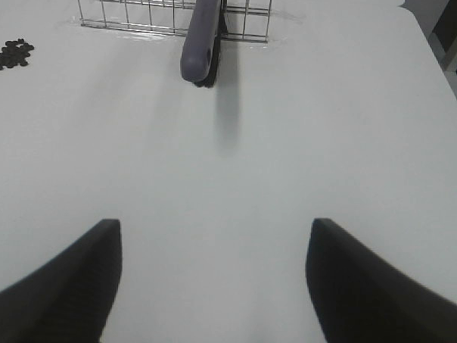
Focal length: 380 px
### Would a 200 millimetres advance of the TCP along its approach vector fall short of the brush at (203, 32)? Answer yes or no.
yes

